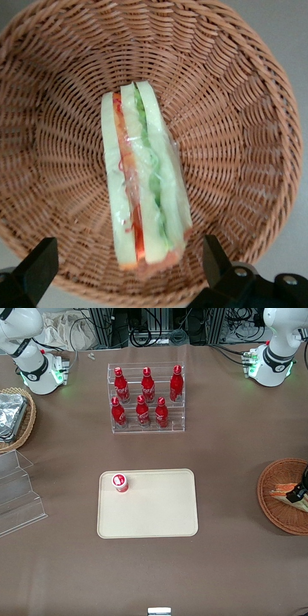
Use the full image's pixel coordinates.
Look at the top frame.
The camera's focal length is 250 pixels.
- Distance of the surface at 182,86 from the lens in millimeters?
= 237
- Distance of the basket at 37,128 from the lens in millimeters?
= 263
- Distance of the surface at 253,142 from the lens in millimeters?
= 231
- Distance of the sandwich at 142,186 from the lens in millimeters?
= 167
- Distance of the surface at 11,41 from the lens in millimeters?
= 202
